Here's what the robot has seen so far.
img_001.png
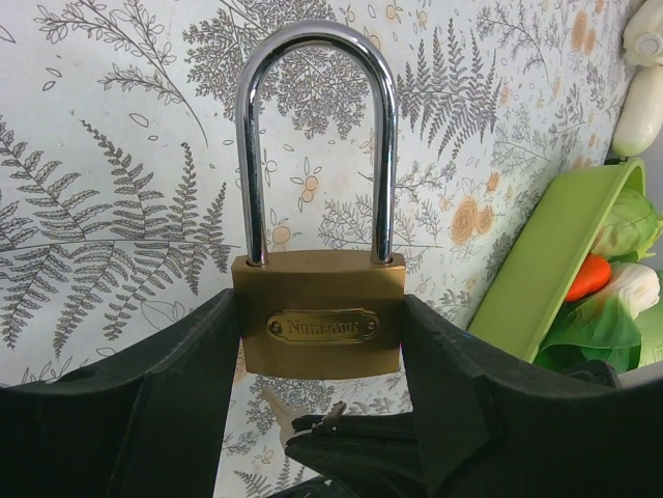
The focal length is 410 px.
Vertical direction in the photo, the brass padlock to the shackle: up.
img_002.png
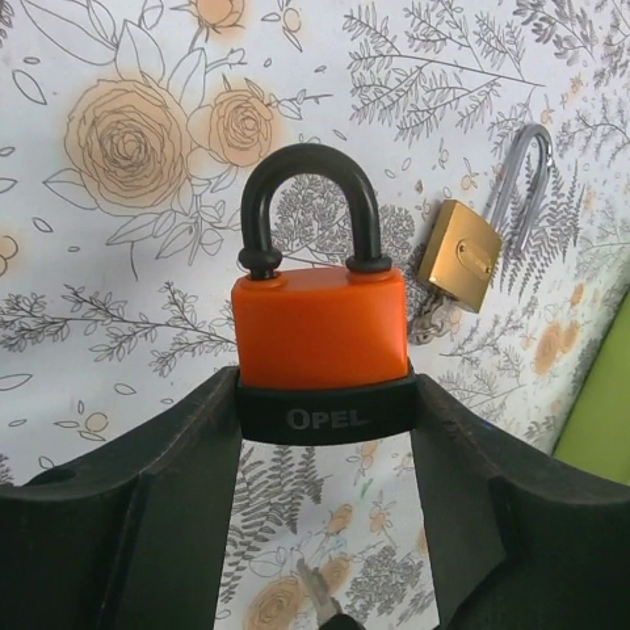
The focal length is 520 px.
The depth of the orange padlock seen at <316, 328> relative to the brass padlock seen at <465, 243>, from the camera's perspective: closer.
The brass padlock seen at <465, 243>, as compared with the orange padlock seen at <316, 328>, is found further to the right in the image.
